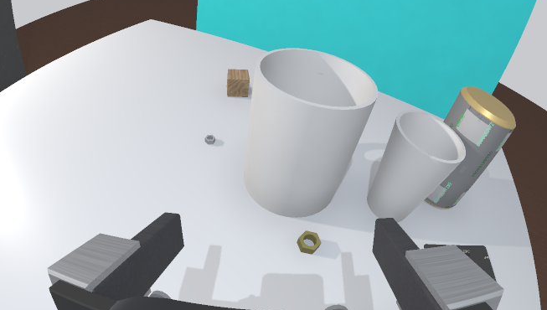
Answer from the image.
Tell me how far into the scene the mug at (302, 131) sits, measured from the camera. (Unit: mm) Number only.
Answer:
168
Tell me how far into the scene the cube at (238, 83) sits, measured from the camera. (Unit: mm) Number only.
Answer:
339
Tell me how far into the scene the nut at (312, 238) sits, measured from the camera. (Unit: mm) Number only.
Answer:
215
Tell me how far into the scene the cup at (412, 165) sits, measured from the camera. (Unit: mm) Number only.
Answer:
184
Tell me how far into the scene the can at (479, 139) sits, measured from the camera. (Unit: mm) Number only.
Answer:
191
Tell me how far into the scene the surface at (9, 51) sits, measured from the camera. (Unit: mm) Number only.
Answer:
1346
